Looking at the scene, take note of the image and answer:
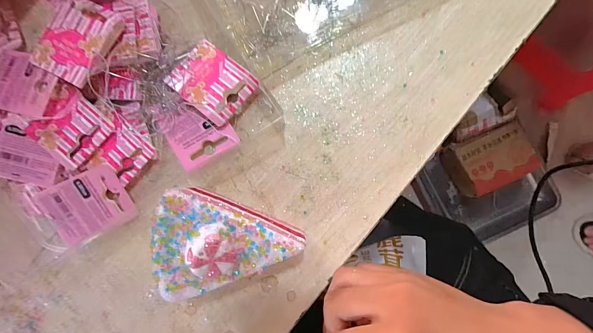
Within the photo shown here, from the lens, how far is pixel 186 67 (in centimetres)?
22.1

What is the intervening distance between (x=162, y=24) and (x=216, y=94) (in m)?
0.075

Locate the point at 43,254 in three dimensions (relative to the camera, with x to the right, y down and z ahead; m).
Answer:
(-0.191, 0.066, 0.231)

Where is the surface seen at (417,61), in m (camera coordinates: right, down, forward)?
(0.090, -0.078, 0.222)

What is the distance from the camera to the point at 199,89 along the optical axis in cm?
21.4

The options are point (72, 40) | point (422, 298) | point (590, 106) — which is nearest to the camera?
point (422, 298)

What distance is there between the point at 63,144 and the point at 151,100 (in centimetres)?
6.9

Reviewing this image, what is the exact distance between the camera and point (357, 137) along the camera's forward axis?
222 mm

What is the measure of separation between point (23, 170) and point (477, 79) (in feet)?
1.100

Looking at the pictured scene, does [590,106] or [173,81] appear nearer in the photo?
[173,81]

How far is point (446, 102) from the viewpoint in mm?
220

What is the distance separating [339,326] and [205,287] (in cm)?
8.7

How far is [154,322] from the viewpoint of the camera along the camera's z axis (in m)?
0.227

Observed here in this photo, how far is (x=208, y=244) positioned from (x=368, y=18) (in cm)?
19.3

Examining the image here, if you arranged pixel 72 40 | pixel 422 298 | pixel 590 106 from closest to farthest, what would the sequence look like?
pixel 422 298, pixel 72 40, pixel 590 106

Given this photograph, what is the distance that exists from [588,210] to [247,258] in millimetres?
1087

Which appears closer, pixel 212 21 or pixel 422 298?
pixel 422 298

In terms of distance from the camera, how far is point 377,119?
0.730ft

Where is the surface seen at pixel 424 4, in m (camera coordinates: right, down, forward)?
(0.096, -0.122, 0.223)

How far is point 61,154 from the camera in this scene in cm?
21.7

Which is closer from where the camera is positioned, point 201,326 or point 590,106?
point 201,326

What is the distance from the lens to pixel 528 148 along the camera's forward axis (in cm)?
79.1

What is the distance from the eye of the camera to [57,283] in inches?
9.11
